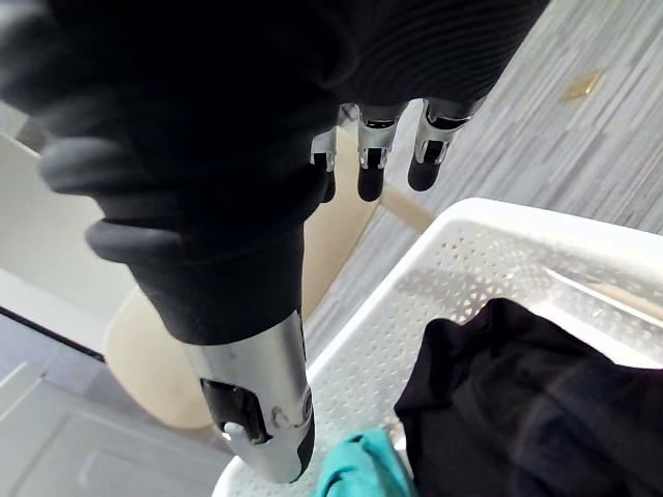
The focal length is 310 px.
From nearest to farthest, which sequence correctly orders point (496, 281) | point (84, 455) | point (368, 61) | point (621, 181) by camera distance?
point (368, 61) < point (496, 281) < point (84, 455) < point (621, 181)

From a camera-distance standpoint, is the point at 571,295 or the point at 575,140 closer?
the point at 571,295

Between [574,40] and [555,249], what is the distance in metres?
1.46

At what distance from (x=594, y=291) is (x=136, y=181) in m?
0.28

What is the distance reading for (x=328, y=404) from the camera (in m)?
0.31

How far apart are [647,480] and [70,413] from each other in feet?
2.06

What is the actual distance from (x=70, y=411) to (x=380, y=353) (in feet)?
1.57

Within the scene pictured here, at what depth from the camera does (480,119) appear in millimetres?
1388

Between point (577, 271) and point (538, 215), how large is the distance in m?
0.05

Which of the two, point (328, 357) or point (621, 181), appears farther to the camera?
point (621, 181)

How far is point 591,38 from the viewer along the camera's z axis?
1.08 metres

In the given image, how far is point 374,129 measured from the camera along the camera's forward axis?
14.4cm

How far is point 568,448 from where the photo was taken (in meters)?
0.17

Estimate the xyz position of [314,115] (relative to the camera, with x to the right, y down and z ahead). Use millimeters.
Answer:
(-2, -26, 57)

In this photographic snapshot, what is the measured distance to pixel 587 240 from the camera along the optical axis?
0.19 m

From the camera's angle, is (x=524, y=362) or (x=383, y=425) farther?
(x=383, y=425)

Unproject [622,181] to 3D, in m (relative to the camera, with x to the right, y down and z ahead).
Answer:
(0.680, -0.179, 0.705)

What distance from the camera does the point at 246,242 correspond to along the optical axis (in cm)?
5.6

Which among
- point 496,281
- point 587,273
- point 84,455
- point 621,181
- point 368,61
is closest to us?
point 368,61

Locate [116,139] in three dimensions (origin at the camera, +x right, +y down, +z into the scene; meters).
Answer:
(-0.031, -0.018, 0.047)

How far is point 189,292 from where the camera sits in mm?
59

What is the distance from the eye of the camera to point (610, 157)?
0.76 m

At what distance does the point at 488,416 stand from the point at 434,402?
0.04m
